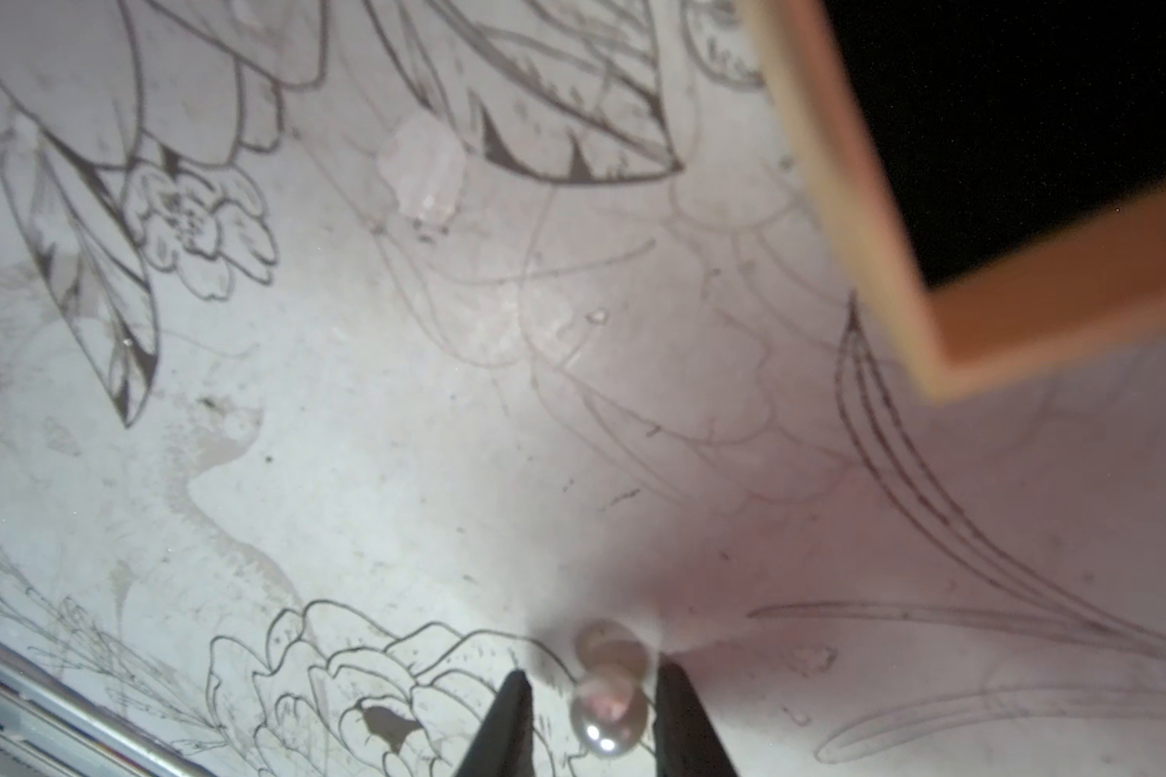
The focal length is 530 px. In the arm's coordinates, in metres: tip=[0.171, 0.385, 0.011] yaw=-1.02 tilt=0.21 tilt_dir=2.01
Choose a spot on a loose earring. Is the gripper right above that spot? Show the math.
Loose earring: pixel (609, 721)
Spot straight below the gripper: (595, 702)
Error right in the picture ~ 0.003 m
Error up in the picture ~ -0.002 m
Picture right, in the arm's axes = (cos(yaw), sin(yaw)) = (cos(-1.02), sin(-1.02)) = (0.523, -0.852)
Picture up, in the arm's axes = (-sin(yaw), cos(yaw)) = (0.852, 0.523)
Move = error right * picture right + error up * picture up = 0.003 * (0.523, -0.852) + (-0.002) * (0.852, 0.523) = (0.000, -0.004) m
Target = tip + move = (0.171, 0.385) + (0.000, -0.004) = (0.171, 0.381) m
Length of the move = sqrt(0.000**2 + (-0.004)**2) = 0.004 m
Lined up (within 0.02 m)? 0.004 < 0.02, so yes
